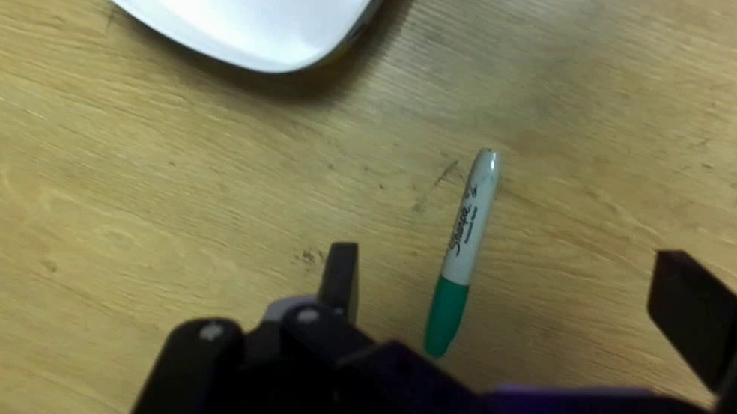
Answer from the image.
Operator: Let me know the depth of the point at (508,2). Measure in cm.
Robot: 33.7
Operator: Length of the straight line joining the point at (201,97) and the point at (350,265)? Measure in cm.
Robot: 26.2
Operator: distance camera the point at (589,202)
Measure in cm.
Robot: 34.7
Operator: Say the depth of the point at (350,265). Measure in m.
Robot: 0.142
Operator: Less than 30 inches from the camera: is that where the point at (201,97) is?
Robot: Yes.
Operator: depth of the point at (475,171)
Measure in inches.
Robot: 13.5
